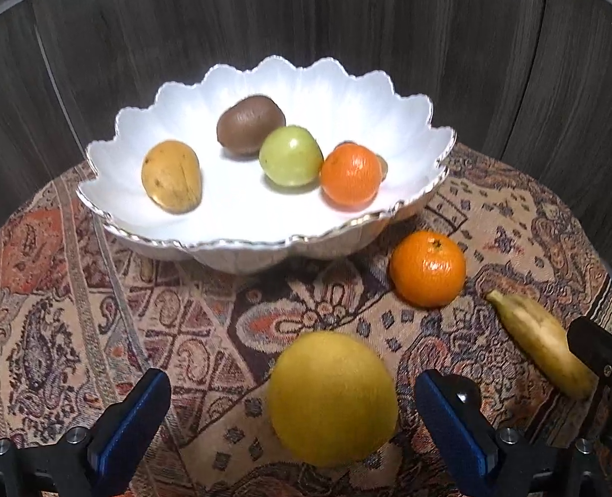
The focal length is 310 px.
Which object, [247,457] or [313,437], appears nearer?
[313,437]

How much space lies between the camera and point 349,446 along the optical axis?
95 millimetres

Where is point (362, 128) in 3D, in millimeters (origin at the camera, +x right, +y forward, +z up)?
(55, 280, 117)

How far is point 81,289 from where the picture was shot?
18.5cm

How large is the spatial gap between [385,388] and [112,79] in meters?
0.471

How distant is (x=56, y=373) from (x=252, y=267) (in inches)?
6.07

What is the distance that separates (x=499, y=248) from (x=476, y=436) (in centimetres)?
19.0

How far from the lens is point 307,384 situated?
105 millimetres

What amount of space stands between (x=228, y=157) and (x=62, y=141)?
0.283m

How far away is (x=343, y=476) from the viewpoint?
116 millimetres

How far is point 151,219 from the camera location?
0.677ft

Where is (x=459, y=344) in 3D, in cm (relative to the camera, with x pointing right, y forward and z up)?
(9.3, 16.1, -5.5)

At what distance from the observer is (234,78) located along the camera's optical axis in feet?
0.987

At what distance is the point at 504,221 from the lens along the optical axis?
0.217 m

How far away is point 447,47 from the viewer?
0.318m

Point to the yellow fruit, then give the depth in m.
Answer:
(332, 400), 0.100 m

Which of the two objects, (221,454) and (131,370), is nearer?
(221,454)

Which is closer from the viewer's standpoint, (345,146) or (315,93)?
(345,146)
